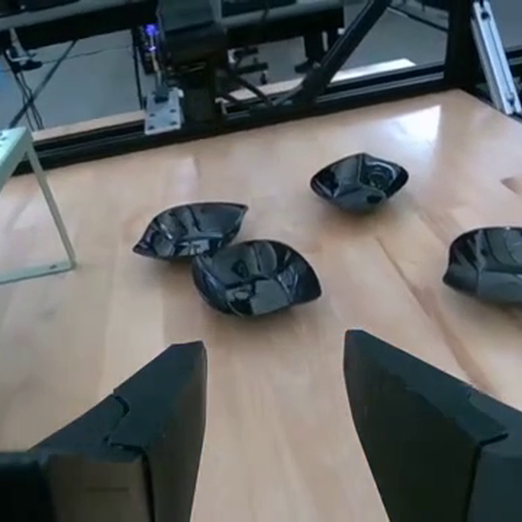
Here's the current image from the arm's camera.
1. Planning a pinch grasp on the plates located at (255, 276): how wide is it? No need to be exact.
3 in
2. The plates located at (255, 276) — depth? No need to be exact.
14 in
